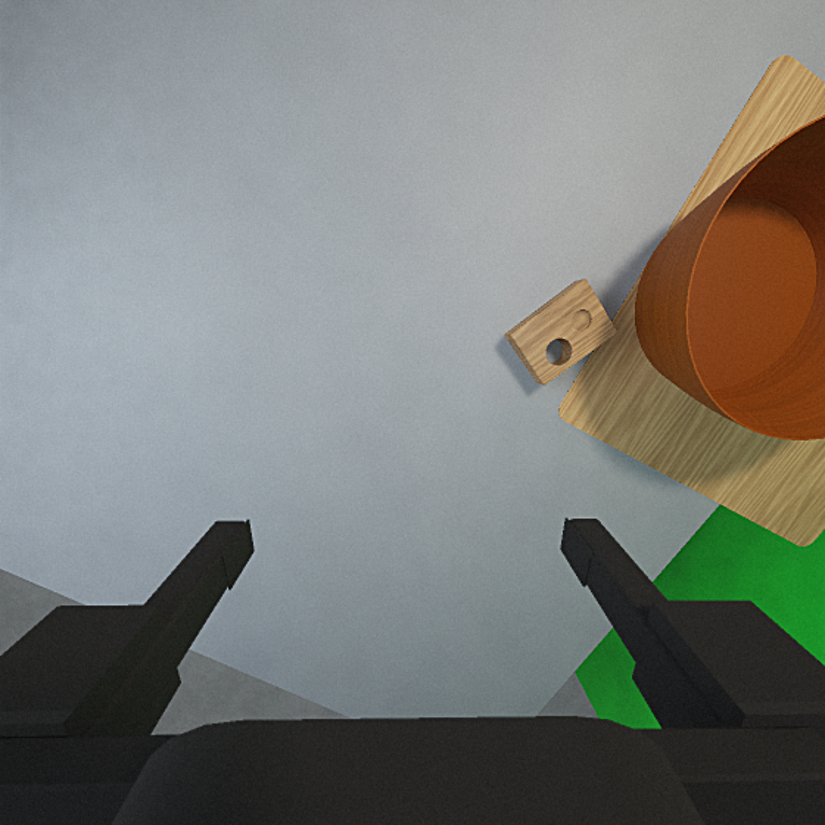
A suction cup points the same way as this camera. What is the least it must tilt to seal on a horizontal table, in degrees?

13

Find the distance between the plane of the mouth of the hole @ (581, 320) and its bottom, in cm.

0.4

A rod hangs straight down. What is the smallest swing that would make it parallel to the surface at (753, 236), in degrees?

90

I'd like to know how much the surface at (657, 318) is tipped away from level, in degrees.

75

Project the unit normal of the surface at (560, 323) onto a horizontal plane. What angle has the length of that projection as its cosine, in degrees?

90

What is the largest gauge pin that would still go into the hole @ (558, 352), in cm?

2.5

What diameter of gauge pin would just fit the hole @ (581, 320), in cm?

1.9

